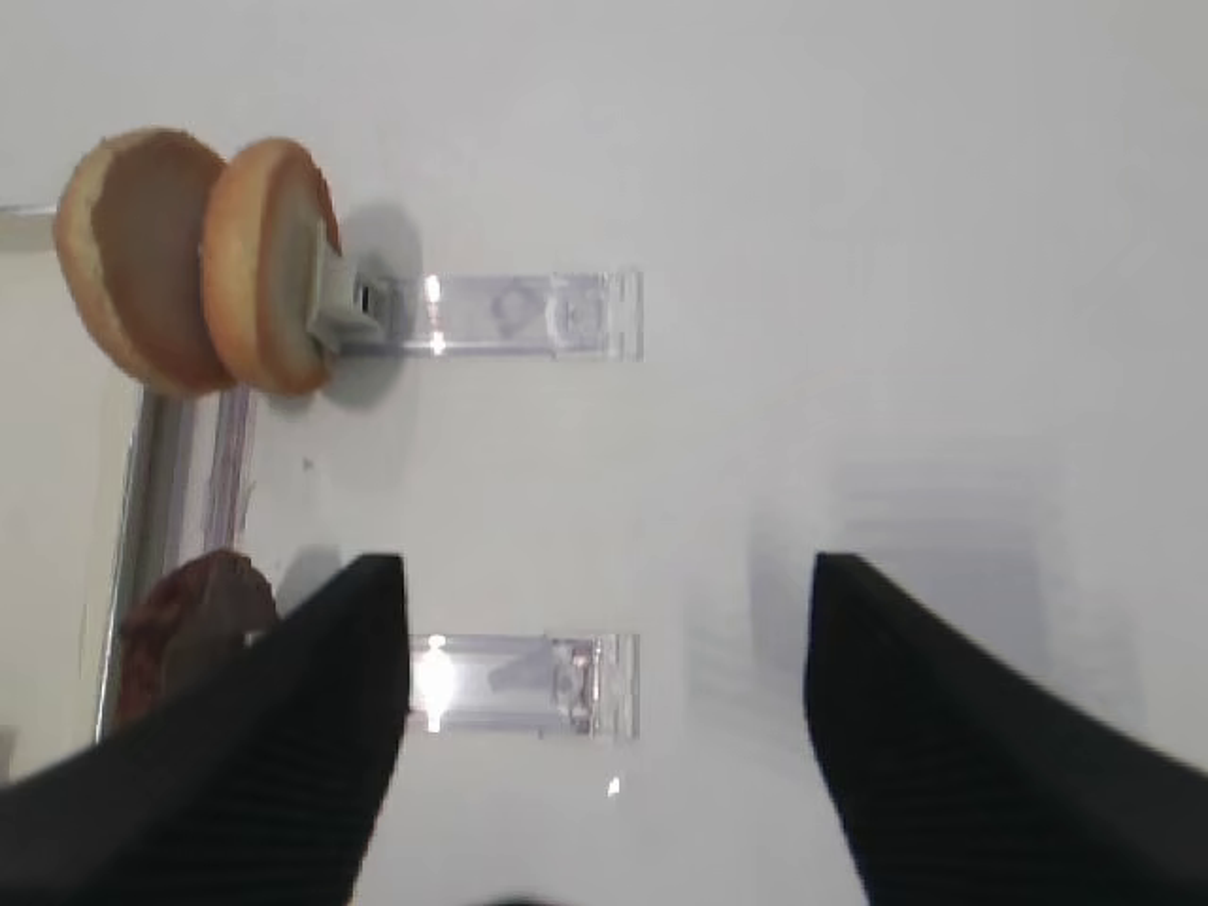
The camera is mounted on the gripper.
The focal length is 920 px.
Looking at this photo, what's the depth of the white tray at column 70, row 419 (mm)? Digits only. 396
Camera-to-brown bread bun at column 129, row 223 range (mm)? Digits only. 302
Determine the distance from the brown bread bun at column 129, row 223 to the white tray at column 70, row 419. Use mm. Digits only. 135
